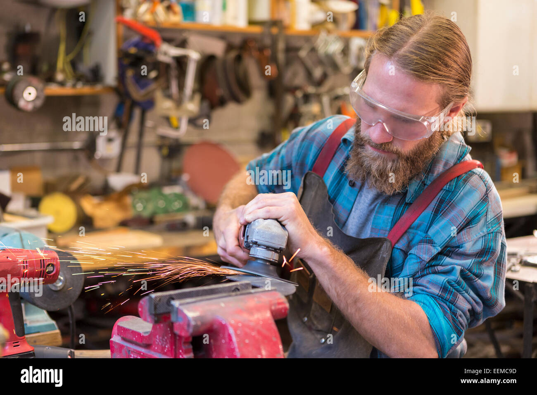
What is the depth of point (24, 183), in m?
3.191
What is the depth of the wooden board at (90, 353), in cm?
144.4
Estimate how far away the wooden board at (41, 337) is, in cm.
155.4
